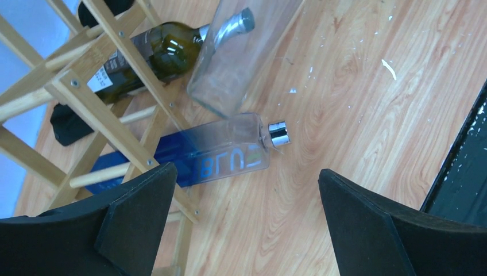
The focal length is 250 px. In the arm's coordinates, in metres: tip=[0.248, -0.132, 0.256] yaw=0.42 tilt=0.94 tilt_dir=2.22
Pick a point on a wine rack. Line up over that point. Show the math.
Wine rack: pixel (56, 79)
Where the gripper would land: (297, 158)
Offset right in the picture ≈ -0.163 m
Offset up in the picture ≈ 0.067 m
Picture right, in the arm's axes = (cos(yaw), sin(yaw)) = (cos(0.42), sin(0.42)) = (0.913, 0.408)
Picture up, in the arm's axes = (-sin(yaw), cos(yaw)) = (-0.408, 0.913)
Move = offset right × picture right + offset up × picture up = -0.163 × (0.913, 0.408) + 0.067 × (-0.408, 0.913) = (-0.176, -0.005) m
Target = tip + move = (0.248, -0.132) + (-0.176, -0.005) = (0.072, -0.137) m
Distance to move = √((-0.176)² + (-0.005)²) = 0.176 m
Lined up before the move (within 0.02 m)? 0.176 ≥ 0.02, so no
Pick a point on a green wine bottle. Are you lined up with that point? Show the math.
Green wine bottle: pixel (167, 44)
Where the gripper would land: (297, 158)
Offset right in the picture ≈ -0.156 m
Offset up in the picture ≈ 0.149 m
Picture right, in the arm's axes = (cos(yaw), sin(yaw)) = (cos(0.42), sin(0.42)) = (0.913, 0.408)
Picture up, in the arm's axes = (-sin(yaw), cos(yaw)) = (-0.408, 0.913)
Move = offset right × picture right + offset up × picture up = -0.156 × (0.913, 0.408) + 0.149 × (-0.408, 0.913) = (-0.203, 0.072) m
Target = tip + move = (0.248, -0.132) + (-0.203, 0.072) = (0.045, -0.060) m
Distance to move = √((-0.203)² + 0.072²) = 0.215 m
Lined up (within 0.02 m)? 0.215 ≥ 0.02, so no
